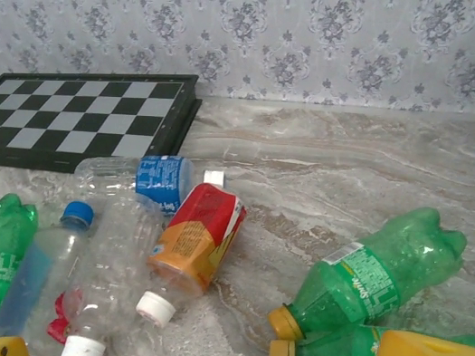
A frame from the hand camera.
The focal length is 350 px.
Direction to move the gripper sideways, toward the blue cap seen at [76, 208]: left.
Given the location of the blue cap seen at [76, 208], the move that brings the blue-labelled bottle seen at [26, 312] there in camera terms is 0.015 metres to the right, 0.089 metres up and 0.078 metres forward.
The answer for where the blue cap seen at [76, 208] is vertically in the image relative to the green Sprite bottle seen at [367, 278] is up.
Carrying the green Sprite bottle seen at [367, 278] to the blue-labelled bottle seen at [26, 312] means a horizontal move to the left in the frame.
